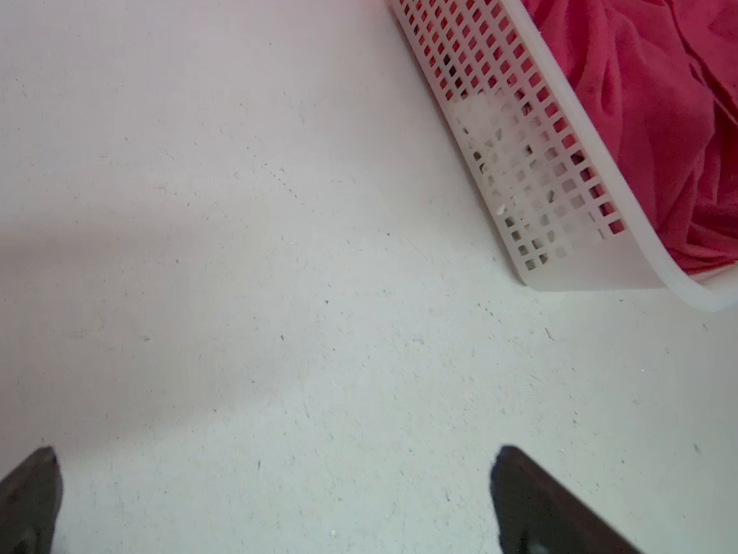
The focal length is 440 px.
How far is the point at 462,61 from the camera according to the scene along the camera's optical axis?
346 millimetres

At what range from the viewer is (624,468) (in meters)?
0.359

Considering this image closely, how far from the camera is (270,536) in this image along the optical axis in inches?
8.13

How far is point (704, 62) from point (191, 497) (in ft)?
1.307

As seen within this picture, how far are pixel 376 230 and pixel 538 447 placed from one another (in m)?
0.161

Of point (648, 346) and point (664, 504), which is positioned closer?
point (664, 504)

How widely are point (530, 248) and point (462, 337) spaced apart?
0.269 feet

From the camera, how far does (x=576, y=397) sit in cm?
35.7

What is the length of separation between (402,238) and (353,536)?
0.167 meters

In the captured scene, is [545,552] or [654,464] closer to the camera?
[545,552]

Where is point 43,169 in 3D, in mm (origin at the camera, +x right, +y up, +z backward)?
(-163, 50, -188)

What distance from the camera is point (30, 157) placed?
0.186 meters

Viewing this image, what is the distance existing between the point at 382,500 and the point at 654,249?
0.187 m

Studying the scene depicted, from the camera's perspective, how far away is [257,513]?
0.676 ft

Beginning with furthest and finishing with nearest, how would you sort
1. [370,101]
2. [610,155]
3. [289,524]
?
1. [370,101]
2. [610,155]
3. [289,524]

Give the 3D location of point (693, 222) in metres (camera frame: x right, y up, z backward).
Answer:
(0.200, 0.036, -0.332)

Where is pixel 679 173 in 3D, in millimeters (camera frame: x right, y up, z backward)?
(184, 63, -314)

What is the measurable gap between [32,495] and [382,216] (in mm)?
254

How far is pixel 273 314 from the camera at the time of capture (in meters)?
0.239

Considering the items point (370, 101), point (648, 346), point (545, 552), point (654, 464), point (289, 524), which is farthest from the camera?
point (648, 346)

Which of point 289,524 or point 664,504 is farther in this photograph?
point 664,504

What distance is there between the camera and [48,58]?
20.4 cm

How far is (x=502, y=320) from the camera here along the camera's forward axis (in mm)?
341
